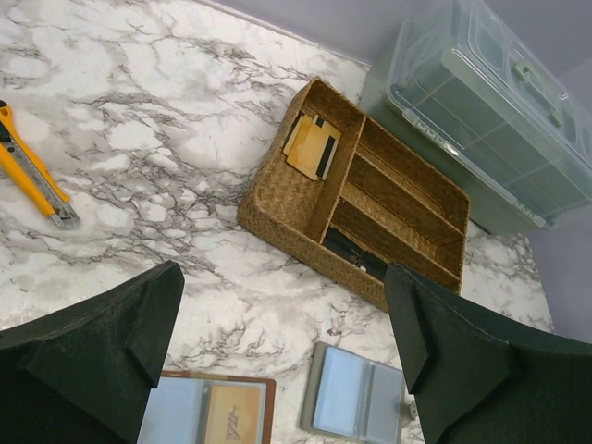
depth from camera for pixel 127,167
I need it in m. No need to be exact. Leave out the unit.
0.41
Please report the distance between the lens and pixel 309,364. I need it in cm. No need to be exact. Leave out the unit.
46
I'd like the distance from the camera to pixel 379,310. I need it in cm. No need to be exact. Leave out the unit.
54
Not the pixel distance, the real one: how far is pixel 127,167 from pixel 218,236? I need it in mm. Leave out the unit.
131
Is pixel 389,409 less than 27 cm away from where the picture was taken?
no
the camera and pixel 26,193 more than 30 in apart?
no
